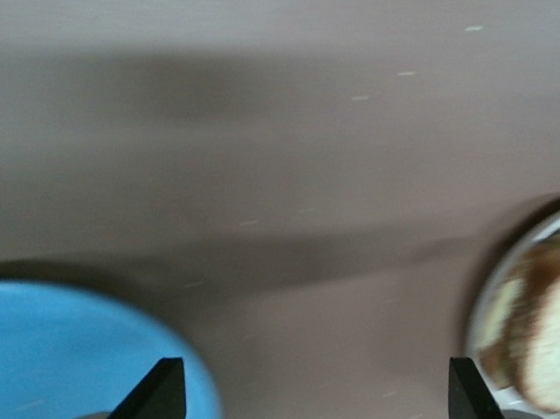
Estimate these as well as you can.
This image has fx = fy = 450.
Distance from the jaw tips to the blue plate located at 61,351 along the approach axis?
0.060 meters

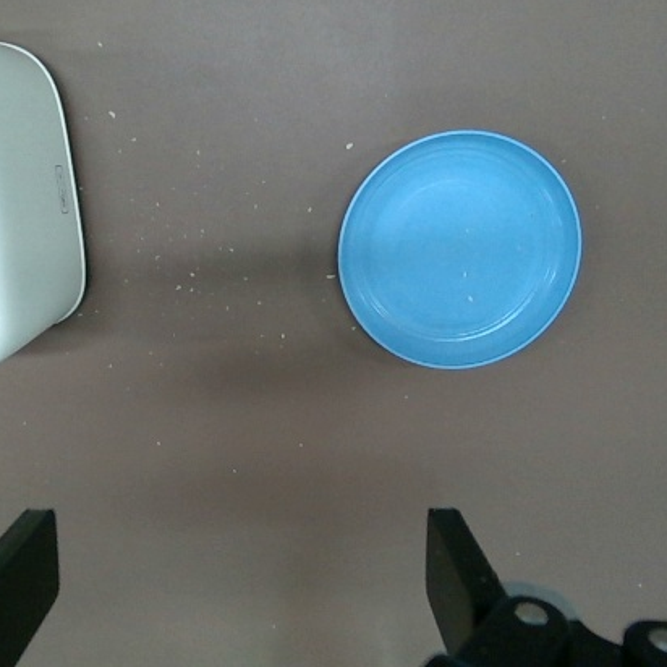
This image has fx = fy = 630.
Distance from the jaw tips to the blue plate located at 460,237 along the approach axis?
0.372 meters

